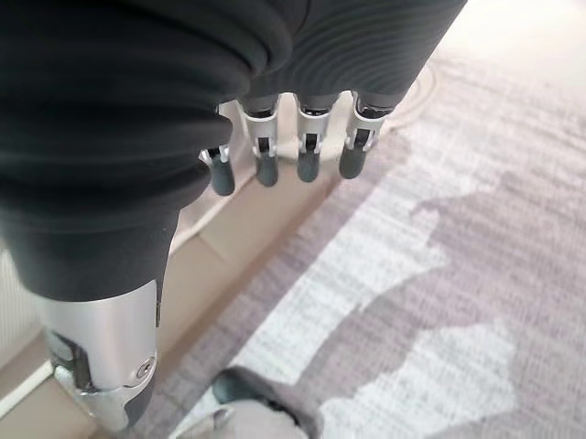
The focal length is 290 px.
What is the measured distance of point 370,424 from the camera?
0.528 m

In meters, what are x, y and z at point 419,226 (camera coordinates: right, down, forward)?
(0.343, -0.014, 0.708)

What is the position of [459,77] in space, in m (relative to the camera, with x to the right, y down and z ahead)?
(0.581, -0.501, 0.941)

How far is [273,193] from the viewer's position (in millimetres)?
454

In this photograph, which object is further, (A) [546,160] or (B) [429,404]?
(A) [546,160]

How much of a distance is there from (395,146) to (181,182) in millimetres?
859

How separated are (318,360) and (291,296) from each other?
0.137 m

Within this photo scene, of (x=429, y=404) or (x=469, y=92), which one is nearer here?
(x=429, y=404)

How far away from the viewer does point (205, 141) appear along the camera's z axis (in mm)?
67

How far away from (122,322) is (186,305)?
345 mm

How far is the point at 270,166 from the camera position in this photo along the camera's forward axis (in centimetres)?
18.5

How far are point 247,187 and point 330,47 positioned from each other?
35.9cm

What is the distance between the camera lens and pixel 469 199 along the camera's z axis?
2.435 feet

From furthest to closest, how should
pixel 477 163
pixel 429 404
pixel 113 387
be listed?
pixel 477 163, pixel 429 404, pixel 113 387

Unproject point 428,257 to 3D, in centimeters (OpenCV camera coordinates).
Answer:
(34.5, 5.9, 67.3)

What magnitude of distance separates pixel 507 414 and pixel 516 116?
2.682ft

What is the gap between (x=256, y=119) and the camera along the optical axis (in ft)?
0.485

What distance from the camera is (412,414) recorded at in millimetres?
534

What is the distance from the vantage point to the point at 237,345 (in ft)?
1.925

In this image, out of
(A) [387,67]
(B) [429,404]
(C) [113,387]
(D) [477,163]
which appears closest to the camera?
(C) [113,387]

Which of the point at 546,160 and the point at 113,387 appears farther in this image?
the point at 546,160

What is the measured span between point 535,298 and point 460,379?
0.851 feet

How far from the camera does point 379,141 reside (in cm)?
82.2
